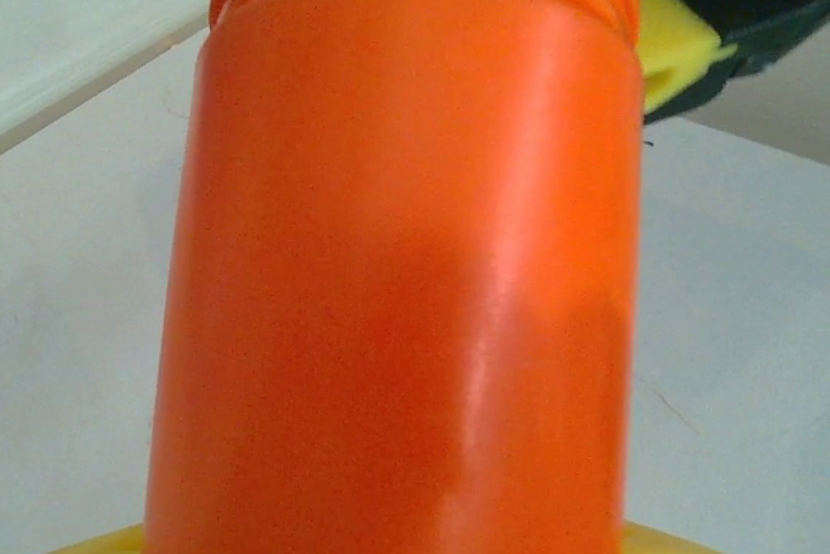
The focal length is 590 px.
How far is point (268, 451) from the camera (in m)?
0.055
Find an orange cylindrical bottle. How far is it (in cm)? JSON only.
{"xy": [385, 484], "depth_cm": 5.3}
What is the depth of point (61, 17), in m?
0.432
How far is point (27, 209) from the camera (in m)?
0.384
